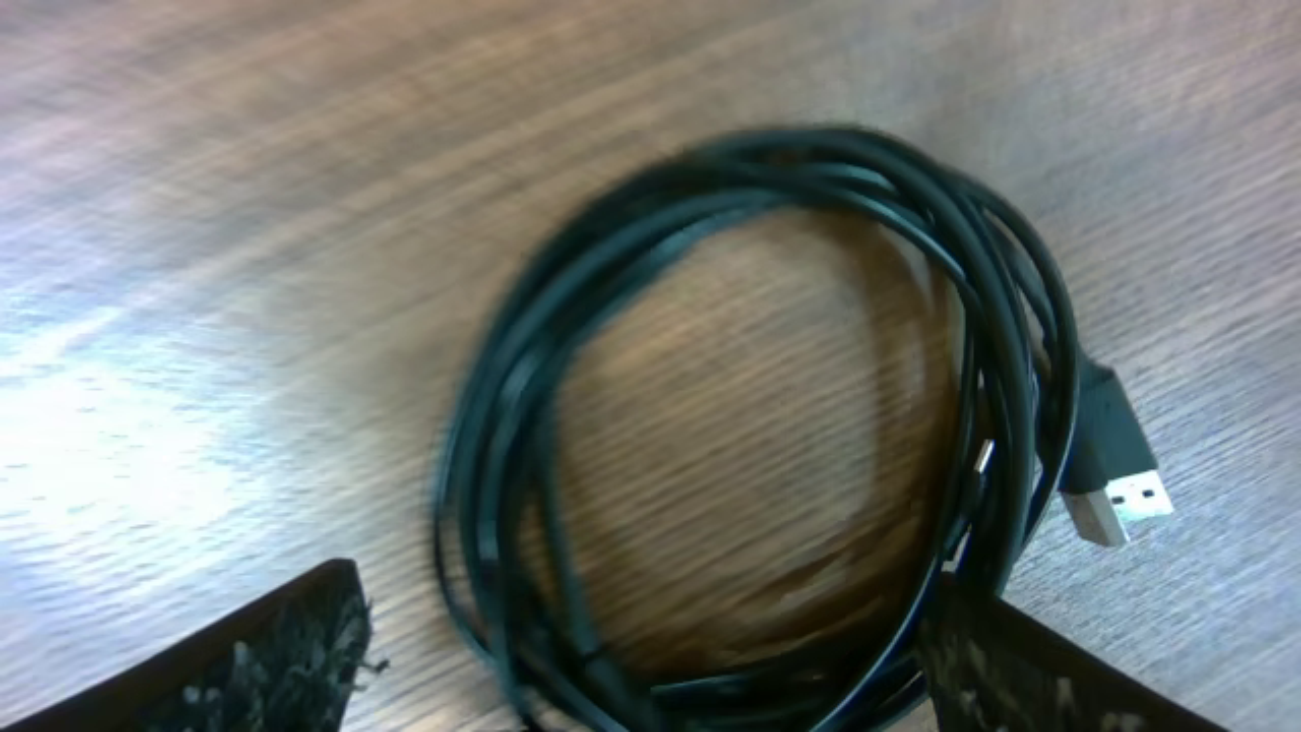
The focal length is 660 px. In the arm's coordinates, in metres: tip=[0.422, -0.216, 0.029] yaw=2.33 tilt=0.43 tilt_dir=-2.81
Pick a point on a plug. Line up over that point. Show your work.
Plug: at (1112, 491)
Going straight down, the gripper lands at: (610, 520)
Gap right in the image ≈ 0.107 m
Gap up in the image ≈ 0.006 m
Image right, in the arm's axes = (cos(yaw), sin(yaw)) = (cos(2.33), sin(2.33)) = (-0.688, 0.725)
Image up, in the arm's axes = (-sin(yaw), cos(yaw)) = (-0.725, -0.688)
Move = gap right × image right + gap up × image up = 0.107 × (-0.688, 0.725) + 0.006 × (-0.725, -0.688) = (-0.078, 0.073) m
Target = tip + move = (0.422, -0.216) + (-0.078, 0.073) = (0.344, -0.143) m
Distance to move = √((-0.078)² + 0.073²) = 0.107 m
Already lined up (within 0.02 m)? 0.107 ≥ 0.02, so no
